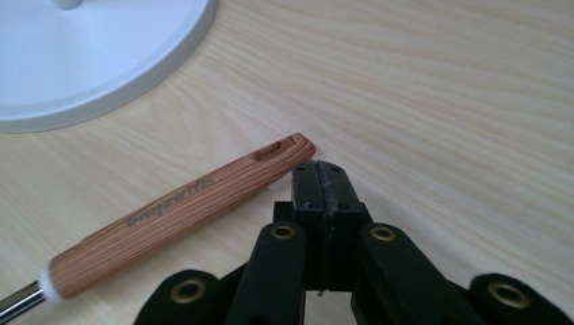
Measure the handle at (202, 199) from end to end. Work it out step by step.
Actual span ~ 12.5 cm
Edges: (45, 286), (308, 141)
Apparent span = sqrt((308 - 45)**2 + (286 - 141)**2) = 300 px
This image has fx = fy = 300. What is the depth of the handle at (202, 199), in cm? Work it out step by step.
Depth = focal length * actual span / apparent span = 300 * 12.5 / 300 = 12.5 cm
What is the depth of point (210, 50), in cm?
19.3
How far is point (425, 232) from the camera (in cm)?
13.0
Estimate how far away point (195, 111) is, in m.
0.17
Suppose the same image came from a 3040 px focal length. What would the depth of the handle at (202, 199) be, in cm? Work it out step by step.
Depth = focal length * actual span / apparent span = 3040 * 12.5 / 300 = 126.7 cm
